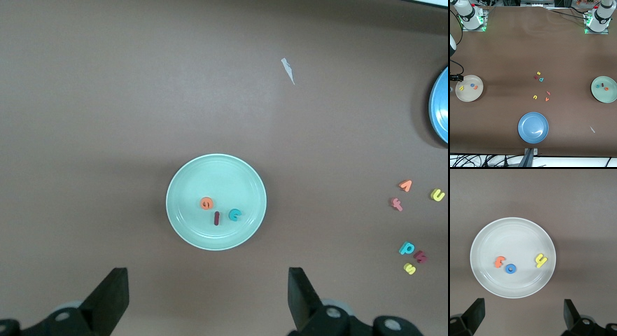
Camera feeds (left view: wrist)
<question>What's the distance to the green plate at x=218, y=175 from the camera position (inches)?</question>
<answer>around 21.5 inches</answer>
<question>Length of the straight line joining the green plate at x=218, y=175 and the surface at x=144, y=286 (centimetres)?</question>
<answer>around 28.6 centimetres</answer>
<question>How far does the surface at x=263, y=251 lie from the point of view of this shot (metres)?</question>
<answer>around 0.587 metres</answer>
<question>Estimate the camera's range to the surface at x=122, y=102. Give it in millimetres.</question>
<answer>around 511 millimetres</answer>
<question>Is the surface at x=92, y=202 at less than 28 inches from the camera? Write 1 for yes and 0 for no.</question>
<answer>1</answer>
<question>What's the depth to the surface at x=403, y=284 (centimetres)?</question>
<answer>around 63.2 centimetres</answer>
